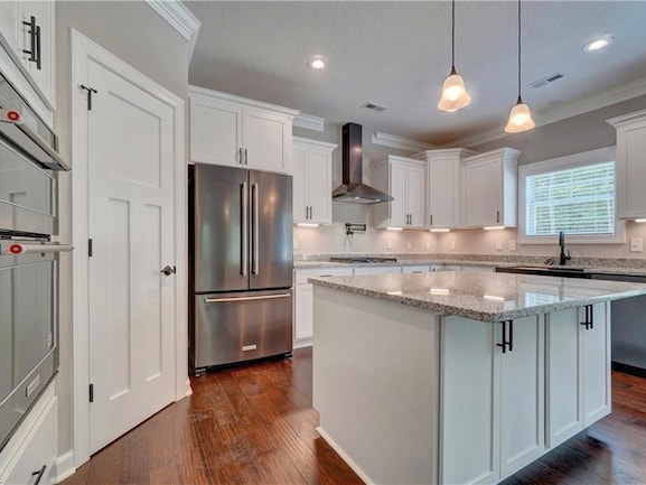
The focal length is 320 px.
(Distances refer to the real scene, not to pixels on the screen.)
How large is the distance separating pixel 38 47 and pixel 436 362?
2025mm

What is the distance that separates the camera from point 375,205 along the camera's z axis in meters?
4.71

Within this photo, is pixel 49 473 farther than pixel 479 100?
No

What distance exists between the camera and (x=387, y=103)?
3784 mm

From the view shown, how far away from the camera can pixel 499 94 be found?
3537mm

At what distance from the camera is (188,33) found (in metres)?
2.37

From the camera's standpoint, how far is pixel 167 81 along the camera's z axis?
2.23m

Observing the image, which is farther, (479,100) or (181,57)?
(479,100)

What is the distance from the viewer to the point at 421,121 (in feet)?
14.1

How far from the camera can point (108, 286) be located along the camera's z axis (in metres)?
1.80

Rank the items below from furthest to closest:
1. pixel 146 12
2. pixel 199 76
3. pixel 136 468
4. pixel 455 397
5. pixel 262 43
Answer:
pixel 199 76 > pixel 262 43 > pixel 146 12 > pixel 136 468 > pixel 455 397

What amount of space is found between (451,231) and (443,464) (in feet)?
14.3

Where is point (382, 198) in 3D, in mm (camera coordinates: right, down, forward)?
(778, -572, 4218)

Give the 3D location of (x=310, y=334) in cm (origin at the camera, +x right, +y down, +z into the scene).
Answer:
(-14, 102, 358)

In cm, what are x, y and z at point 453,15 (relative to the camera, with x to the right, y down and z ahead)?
(91, -158, 224)

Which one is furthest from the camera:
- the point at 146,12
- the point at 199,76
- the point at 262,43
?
the point at 199,76

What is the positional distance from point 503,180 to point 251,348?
12.1ft

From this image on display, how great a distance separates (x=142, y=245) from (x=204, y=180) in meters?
0.97

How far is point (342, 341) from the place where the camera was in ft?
5.62

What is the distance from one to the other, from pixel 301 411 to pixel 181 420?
77 cm

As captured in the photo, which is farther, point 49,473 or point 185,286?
point 185,286

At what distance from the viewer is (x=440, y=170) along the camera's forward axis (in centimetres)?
466

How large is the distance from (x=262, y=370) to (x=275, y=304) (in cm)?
61
